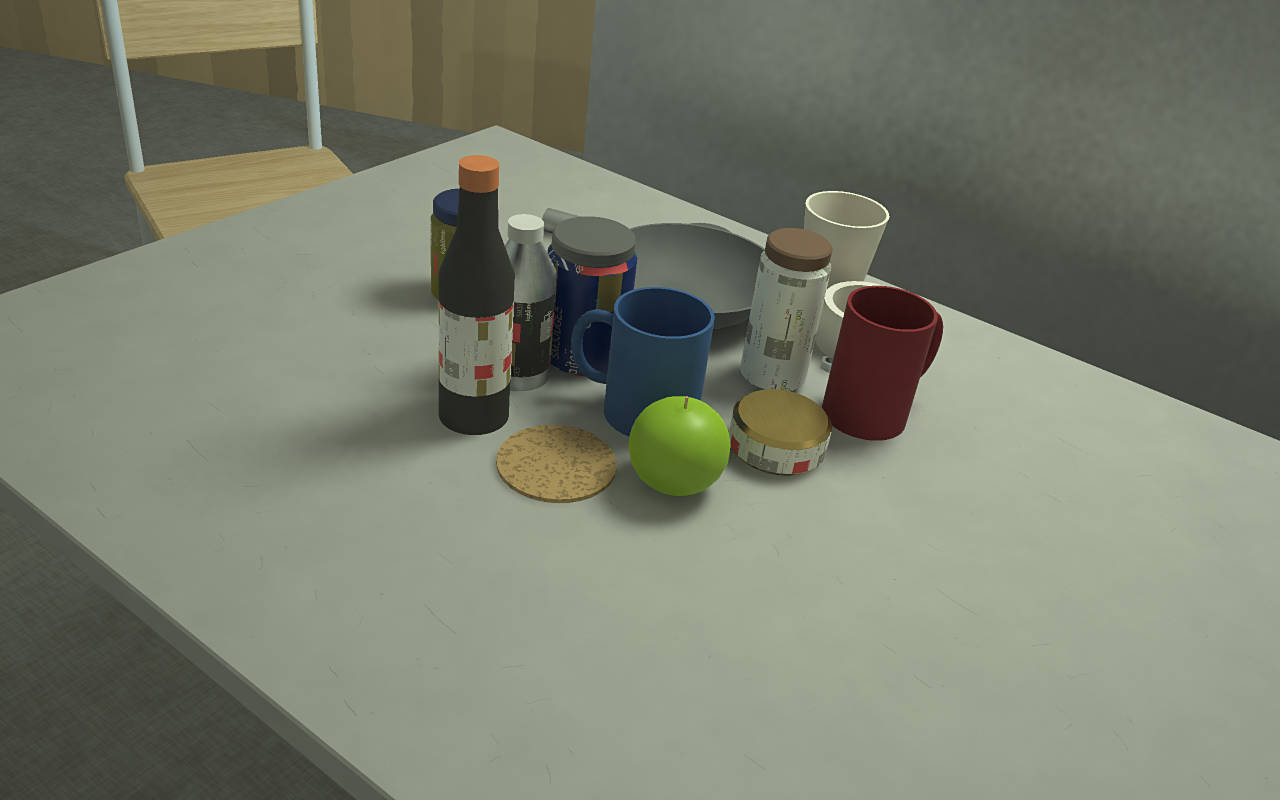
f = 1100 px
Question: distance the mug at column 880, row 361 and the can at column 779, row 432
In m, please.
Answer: 0.11 m.

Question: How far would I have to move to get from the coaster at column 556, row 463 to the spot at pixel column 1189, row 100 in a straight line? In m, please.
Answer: 0.80 m.

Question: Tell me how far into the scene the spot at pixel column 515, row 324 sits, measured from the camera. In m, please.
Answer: 0.95 m.

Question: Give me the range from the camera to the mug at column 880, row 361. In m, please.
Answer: 0.93 m.

